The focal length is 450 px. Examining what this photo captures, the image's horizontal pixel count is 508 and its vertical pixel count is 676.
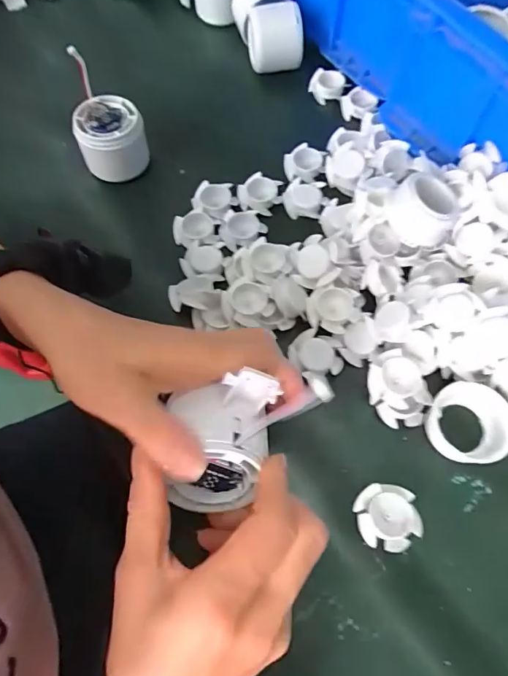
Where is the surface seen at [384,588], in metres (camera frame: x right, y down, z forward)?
(0.083, 0.159, 0.286)

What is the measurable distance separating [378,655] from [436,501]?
102mm

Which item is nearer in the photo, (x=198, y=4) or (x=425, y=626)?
(x=425, y=626)

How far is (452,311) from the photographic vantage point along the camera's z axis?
0.327m

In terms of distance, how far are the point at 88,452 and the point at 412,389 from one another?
0.376 meters

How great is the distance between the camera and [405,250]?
1.157 ft

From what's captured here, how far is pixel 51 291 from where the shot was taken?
25.5 cm

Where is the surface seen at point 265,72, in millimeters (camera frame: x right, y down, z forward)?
(12, -282, 470)

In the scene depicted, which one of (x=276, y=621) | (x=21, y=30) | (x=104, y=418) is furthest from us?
(x=21, y=30)

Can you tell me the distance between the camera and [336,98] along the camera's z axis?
1.483 ft

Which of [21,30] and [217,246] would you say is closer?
[217,246]

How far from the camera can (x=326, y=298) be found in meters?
0.347

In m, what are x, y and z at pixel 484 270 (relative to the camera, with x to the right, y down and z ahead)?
(0.181, -0.054, 0.351)

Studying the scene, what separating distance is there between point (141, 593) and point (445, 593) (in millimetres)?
197

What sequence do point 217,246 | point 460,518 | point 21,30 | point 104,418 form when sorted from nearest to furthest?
1. point 104,418
2. point 460,518
3. point 217,246
4. point 21,30

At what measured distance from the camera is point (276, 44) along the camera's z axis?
0.449 meters

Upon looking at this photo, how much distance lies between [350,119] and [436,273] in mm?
191

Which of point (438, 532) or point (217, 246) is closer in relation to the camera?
point (438, 532)

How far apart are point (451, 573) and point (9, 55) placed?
24.98 inches

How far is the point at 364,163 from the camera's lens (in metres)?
0.394

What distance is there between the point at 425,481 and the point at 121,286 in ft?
0.828

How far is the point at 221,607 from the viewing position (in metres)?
0.175

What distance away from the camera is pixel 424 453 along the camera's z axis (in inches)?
12.72
